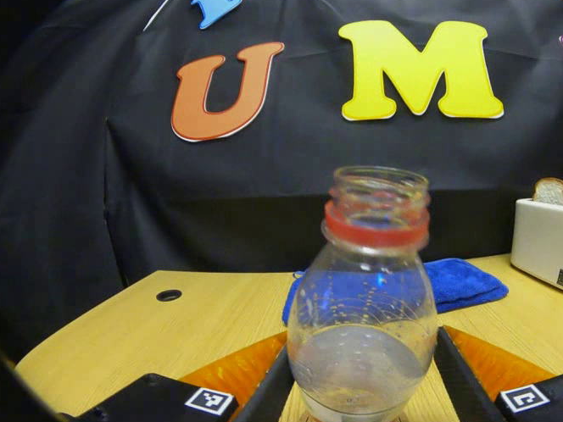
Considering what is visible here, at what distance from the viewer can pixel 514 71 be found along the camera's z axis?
1.159ft

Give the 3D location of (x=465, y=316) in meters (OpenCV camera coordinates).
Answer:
(0.228, 0.159, 0.265)

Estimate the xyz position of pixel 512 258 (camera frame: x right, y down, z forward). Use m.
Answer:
(0.434, 0.103, 0.372)

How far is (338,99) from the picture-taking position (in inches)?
18.53

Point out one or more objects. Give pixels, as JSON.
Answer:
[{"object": "water bottle", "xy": [361, 310]}]

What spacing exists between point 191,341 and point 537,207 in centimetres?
58.8

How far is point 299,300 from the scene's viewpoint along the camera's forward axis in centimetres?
10.6

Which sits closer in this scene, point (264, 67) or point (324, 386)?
point (324, 386)

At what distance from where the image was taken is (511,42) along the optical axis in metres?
0.340

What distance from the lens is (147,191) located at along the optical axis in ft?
2.096

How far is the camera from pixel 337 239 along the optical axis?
3.87 inches

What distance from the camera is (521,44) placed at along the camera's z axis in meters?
0.329

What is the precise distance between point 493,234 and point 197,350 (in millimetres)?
573

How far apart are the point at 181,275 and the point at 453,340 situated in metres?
0.598

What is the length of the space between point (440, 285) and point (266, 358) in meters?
0.327

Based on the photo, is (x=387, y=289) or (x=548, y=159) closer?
(x=387, y=289)

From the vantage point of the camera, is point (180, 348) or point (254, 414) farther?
point (180, 348)

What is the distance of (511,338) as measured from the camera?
0.188m
